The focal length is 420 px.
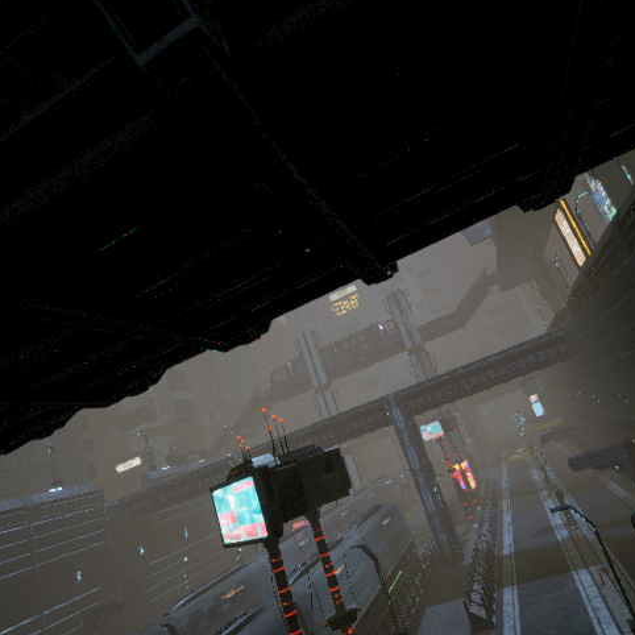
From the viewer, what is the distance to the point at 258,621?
15.5m

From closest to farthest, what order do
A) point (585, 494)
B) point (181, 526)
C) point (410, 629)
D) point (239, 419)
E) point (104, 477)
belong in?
point (410, 629) → point (585, 494) → point (181, 526) → point (239, 419) → point (104, 477)

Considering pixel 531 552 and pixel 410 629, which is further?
pixel 531 552

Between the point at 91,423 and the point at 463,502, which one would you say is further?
the point at 91,423

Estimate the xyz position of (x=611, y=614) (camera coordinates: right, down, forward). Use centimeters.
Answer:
(1144, 1156, 1470)

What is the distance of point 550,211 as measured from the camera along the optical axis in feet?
120

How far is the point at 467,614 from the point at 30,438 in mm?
22232

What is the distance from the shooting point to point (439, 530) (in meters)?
27.4

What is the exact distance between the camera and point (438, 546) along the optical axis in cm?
2706

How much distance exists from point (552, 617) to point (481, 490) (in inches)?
1345

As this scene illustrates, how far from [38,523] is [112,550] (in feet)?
22.1

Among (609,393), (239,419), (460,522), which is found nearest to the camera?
(609,393)

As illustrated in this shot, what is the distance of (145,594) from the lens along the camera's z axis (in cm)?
3656

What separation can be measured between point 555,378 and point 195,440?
63352mm

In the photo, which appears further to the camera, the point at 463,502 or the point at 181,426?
the point at 181,426

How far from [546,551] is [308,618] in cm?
1546

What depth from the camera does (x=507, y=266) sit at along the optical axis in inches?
1904

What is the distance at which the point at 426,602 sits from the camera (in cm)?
2193

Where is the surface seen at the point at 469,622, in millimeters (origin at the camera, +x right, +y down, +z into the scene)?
(7130, 14288, 18295)

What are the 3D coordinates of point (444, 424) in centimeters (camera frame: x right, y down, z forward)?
(1112, 940, 3518)

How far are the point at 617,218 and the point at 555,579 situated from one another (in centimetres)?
1728

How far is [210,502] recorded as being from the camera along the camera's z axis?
47851 millimetres

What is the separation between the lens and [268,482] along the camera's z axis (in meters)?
9.02
